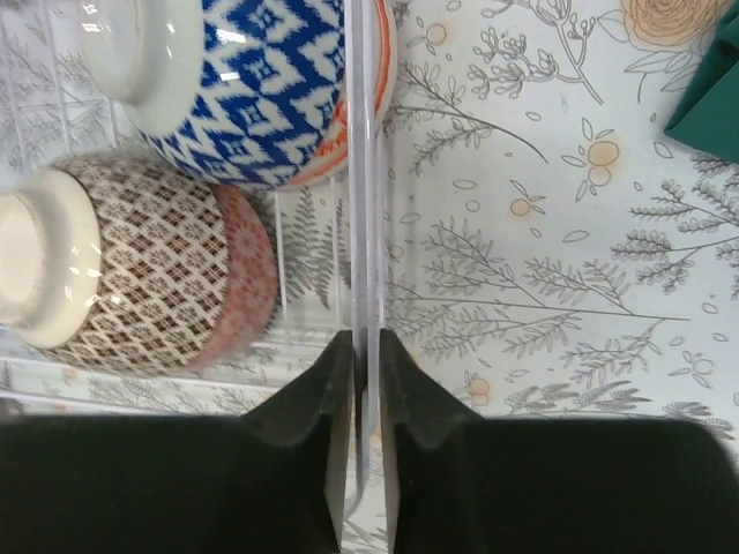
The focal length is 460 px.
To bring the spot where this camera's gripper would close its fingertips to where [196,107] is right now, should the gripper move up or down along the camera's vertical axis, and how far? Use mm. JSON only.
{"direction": "up", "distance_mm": 79}

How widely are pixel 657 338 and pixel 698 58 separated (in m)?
0.124

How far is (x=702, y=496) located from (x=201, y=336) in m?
0.202

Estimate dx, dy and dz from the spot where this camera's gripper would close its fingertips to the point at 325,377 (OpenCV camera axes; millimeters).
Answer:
(-9, 2, -47)

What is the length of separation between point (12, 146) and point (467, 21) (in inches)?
11.12

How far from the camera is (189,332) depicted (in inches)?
7.95

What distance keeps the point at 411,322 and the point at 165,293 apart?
123 mm

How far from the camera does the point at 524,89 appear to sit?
20.5 centimetres

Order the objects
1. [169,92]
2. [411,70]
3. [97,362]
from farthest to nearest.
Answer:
[411,70], [97,362], [169,92]

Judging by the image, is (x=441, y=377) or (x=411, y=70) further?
(x=441, y=377)

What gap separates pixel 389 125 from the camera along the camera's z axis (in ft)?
0.733

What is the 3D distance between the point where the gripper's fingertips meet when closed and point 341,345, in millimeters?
23

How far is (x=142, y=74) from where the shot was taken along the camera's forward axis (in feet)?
0.506

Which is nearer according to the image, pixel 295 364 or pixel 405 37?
pixel 405 37

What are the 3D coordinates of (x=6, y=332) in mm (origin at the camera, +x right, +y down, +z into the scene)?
(-263, 37, 324)

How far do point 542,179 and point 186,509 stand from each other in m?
0.214

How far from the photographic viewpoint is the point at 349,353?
0.125 meters

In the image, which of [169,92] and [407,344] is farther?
[407,344]

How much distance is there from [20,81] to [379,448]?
30.7 centimetres

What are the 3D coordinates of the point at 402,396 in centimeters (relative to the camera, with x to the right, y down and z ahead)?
(0.7, 2.3, 9.1)

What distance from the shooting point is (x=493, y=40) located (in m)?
0.203

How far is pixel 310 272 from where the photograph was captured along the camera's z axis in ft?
0.832

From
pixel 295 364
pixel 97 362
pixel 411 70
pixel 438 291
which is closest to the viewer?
pixel 97 362

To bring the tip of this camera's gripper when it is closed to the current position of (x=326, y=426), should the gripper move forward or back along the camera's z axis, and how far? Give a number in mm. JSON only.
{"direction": "back", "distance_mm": 74}

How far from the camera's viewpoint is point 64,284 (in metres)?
0.172

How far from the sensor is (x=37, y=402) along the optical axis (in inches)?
13.14

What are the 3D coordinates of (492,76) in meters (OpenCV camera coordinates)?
(0.056, -0.094, 0.207)
